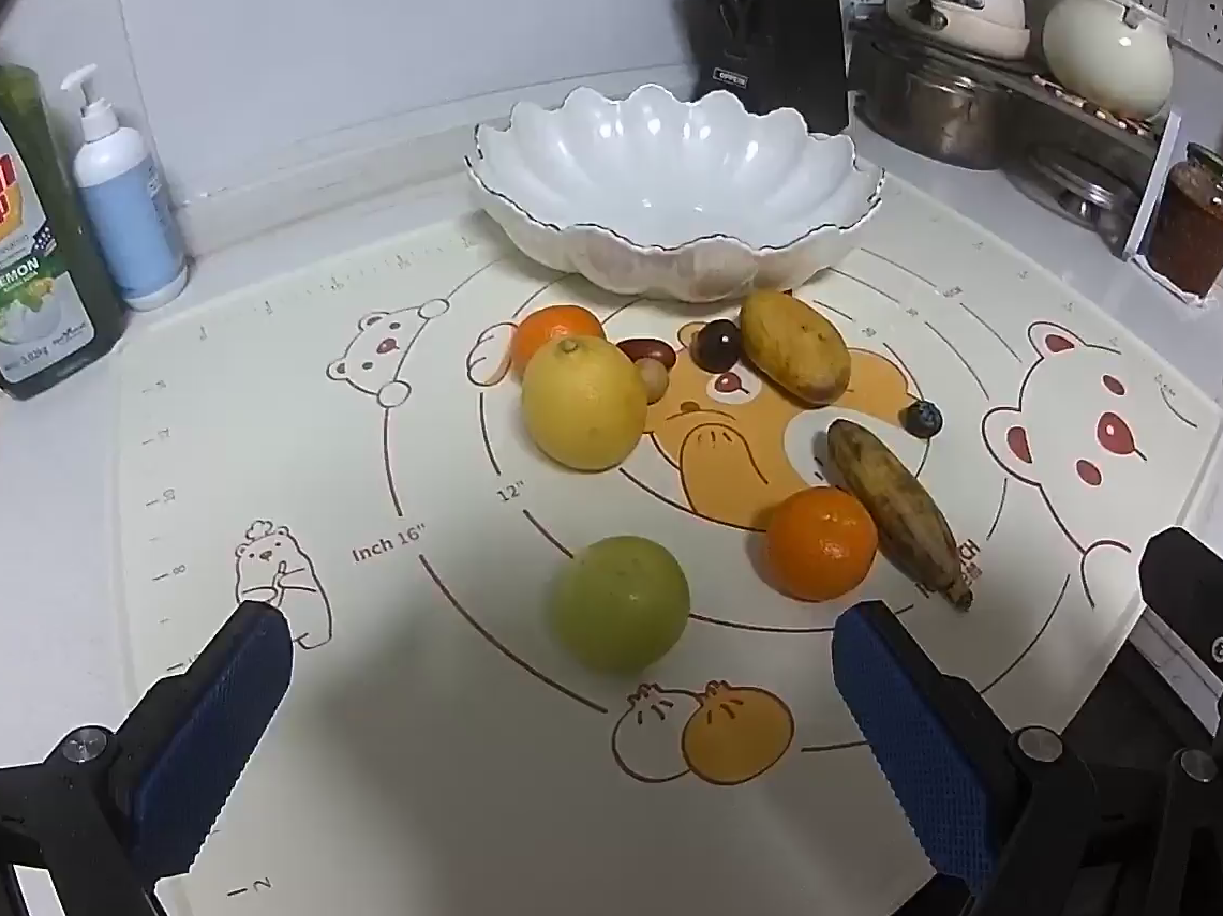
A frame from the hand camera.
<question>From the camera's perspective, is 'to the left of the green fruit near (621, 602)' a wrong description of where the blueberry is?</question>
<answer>yes</answer>
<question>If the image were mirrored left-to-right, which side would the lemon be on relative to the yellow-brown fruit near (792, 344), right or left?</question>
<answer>right</answer>
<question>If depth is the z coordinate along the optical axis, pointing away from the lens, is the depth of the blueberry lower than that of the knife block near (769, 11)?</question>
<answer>yes</answer>
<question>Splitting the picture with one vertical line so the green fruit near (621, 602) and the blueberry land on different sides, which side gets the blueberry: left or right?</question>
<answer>right</answer>
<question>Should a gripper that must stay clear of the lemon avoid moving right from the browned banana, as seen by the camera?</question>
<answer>no</answer>
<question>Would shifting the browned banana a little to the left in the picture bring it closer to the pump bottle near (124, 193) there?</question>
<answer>yes</answer>
